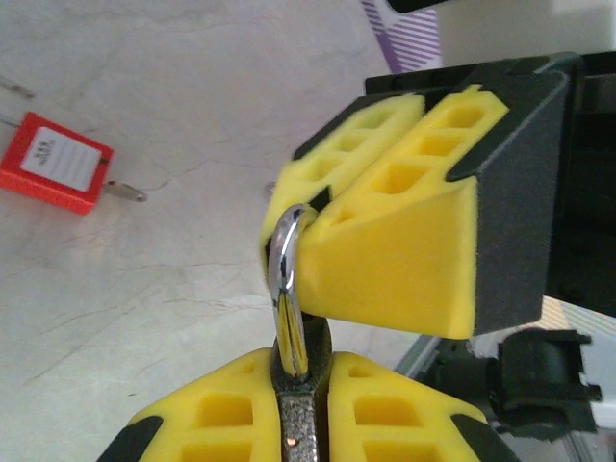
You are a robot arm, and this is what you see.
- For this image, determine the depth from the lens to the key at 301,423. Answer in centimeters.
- Approx. 6.9 centimeters
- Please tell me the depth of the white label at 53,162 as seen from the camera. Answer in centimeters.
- Approx. 19.5 centimeters
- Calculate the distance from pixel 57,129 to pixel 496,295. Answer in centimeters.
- Approx. 22.4 centimeters
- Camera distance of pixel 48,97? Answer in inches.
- Approx. 8.7 inches
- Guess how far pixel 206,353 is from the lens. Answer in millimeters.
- Approx. 246 millimeters
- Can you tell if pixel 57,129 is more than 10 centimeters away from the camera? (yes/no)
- Yes
